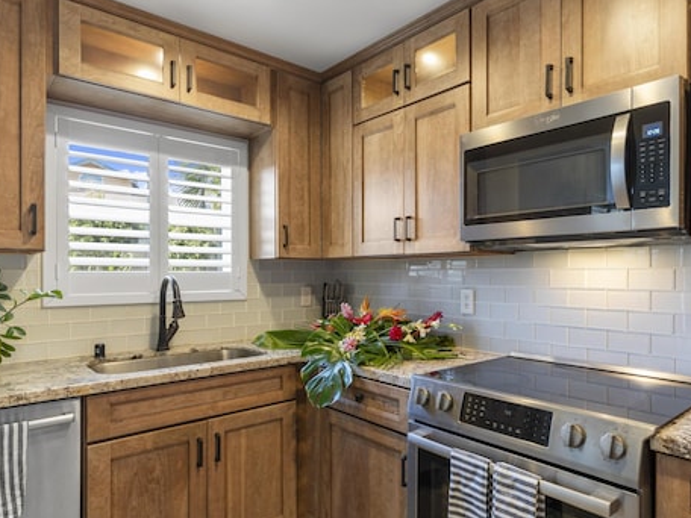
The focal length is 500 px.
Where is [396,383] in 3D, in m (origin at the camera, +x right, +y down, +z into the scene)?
(0.20, 0.47, 1.87)

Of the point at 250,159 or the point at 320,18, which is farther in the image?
the point at 250,159

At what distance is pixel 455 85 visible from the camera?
206 centimetres

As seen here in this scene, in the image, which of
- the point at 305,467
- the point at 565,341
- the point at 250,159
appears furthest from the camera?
the point at 250,159

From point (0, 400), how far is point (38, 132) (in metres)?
1.00

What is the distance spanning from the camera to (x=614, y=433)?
3.90ft

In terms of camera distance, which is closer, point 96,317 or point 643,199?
point 643,199

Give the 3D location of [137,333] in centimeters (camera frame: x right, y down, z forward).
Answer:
(-101, 37, 256)

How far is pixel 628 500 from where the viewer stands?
1156 mm

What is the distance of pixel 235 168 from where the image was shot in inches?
114

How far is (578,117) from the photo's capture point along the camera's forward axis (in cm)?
157

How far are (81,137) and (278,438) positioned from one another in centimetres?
165

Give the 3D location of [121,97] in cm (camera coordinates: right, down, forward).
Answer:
(-97, -71, 231)

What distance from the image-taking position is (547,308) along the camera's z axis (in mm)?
2059

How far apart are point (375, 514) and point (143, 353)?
1342 mm

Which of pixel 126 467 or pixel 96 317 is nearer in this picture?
pixel 126 467

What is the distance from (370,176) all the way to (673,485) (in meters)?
1.81

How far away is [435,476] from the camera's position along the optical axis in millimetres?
1695

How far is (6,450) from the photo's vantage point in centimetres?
167

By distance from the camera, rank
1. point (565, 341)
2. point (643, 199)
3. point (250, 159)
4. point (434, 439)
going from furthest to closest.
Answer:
point (250, 159) → point (565, 341) → point (434, 439) → point (643, 199)

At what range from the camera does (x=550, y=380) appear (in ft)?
5.52

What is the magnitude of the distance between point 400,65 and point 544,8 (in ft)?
2.47

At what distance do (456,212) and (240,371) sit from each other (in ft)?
3.74
